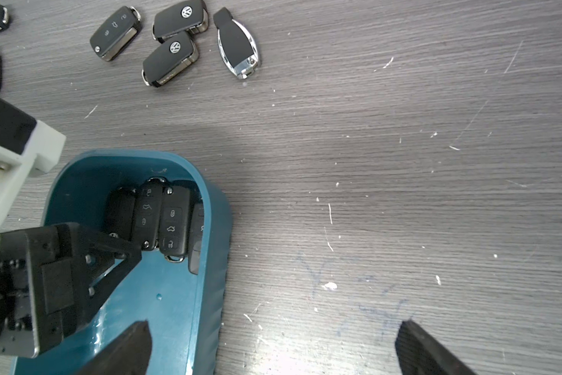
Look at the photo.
To shove the chrome-edged car key seen at column 187, row 15 toward the middle of the image, which side of it do you press on, left or right?
Answer:
left
Would packing the chrome-edged car key seen at column 187, row 15 away shrink the tally of items right of the gripper in the camera's view?
Answer:
no
